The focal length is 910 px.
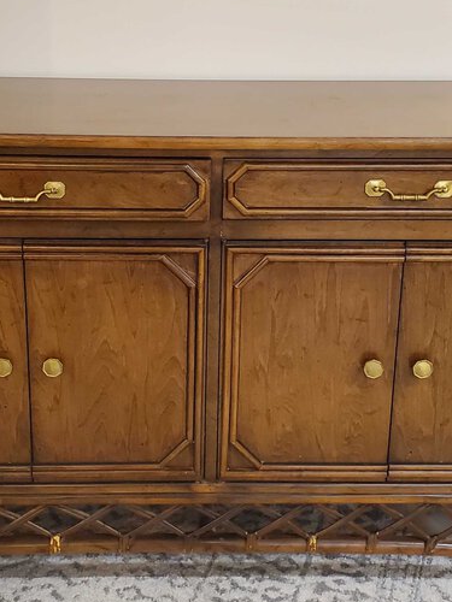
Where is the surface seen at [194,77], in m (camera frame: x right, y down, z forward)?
(-0.07, -0.51, 2.06)

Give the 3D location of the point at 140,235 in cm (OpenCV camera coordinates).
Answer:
(-15, -12, 160)

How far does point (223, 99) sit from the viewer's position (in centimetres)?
183

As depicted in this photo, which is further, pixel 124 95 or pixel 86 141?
pixel 124 95

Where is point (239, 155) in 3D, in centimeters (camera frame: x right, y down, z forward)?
(2, -25, 154)

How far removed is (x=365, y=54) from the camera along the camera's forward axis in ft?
6.77

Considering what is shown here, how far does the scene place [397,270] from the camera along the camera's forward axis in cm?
164

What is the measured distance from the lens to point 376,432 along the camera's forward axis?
1.76 m

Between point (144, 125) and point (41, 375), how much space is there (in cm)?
49

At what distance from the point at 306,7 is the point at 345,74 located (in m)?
0.18

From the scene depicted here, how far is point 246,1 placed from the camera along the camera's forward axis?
2004mm

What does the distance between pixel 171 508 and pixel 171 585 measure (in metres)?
0.19

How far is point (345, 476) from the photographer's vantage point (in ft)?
5.83

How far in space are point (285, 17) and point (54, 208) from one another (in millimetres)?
797

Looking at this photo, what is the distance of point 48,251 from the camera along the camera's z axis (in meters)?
1.59

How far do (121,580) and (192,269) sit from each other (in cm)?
71

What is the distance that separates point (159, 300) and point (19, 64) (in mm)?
739

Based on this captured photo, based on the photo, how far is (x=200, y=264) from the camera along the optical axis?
1.62 meters

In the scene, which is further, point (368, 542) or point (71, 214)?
point (368, 542)

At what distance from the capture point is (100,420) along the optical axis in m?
1.71
